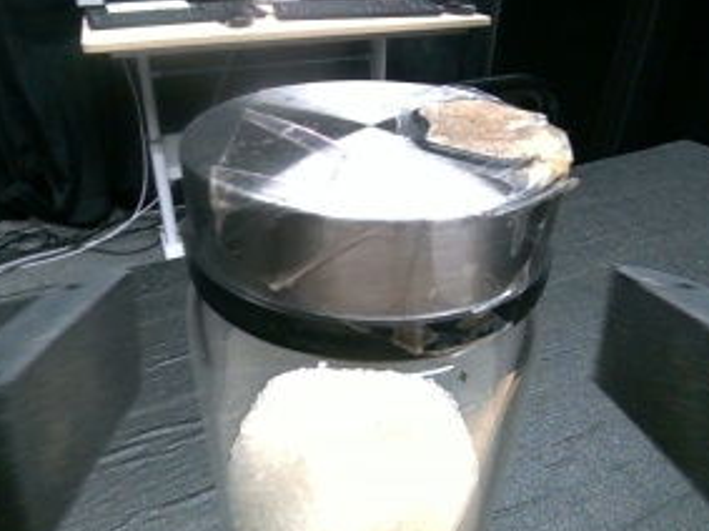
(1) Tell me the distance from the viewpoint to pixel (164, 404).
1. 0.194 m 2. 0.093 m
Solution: 1.
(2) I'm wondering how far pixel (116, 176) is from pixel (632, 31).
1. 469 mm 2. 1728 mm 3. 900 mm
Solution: 2.
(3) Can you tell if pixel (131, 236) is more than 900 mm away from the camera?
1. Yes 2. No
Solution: 1.
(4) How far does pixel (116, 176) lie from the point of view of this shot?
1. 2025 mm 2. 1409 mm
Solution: 1.
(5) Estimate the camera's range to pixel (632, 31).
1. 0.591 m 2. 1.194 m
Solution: 2.
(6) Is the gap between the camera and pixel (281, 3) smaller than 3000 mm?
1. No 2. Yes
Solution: 2.
